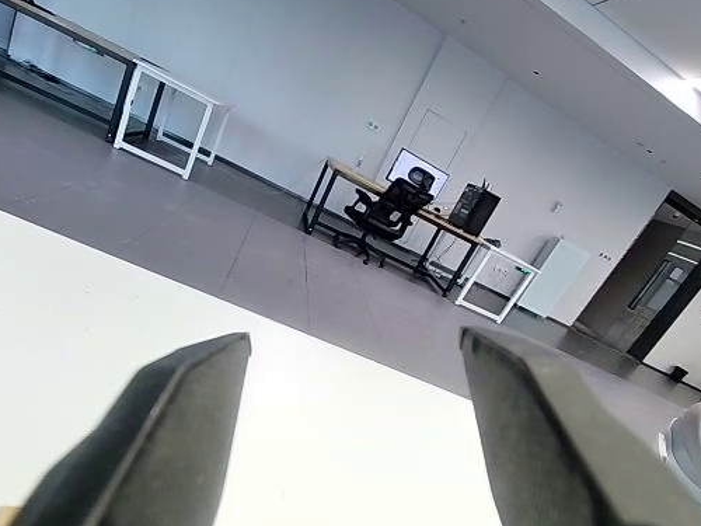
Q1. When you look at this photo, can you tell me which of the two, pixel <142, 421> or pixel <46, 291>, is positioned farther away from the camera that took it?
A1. Pixel <46, 291>

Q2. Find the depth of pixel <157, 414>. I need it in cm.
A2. About 6 centimeters

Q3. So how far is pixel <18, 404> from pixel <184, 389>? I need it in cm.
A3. About 21 centimeters

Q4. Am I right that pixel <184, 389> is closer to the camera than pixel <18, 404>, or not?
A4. Yes

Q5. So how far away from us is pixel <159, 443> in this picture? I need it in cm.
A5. About 6 centimeters

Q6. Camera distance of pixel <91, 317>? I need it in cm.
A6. About 30 centimeters

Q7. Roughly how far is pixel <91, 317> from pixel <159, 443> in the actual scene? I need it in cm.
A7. About 29 centimeters

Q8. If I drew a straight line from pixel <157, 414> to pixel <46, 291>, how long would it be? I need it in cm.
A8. About 31 centimeters

